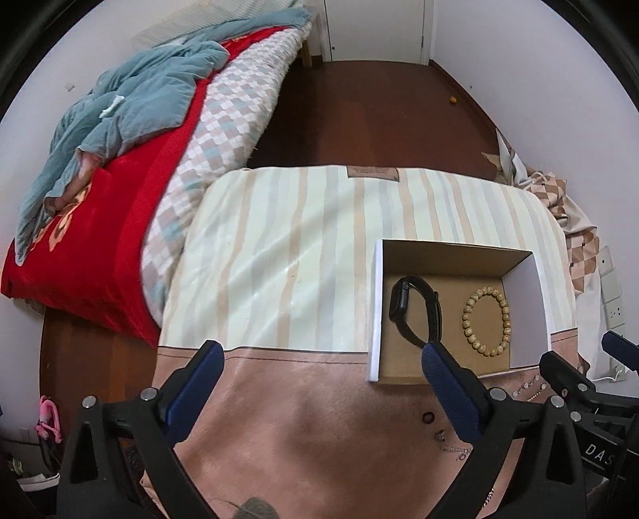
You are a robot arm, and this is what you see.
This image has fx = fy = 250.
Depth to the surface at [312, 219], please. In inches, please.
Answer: Its depth is about 11.8 inches.
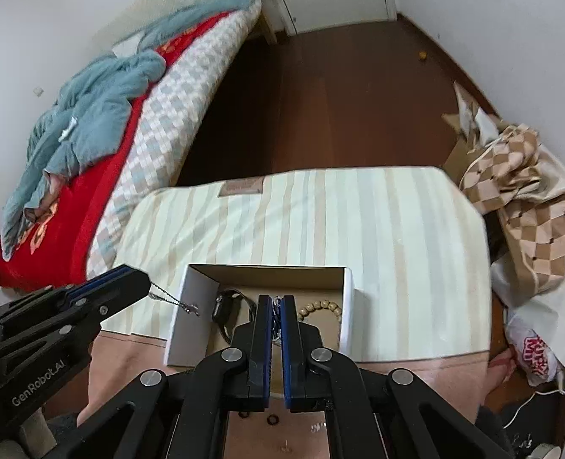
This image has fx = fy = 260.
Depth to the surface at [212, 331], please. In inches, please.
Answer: Its depth is about 12.0 inches.
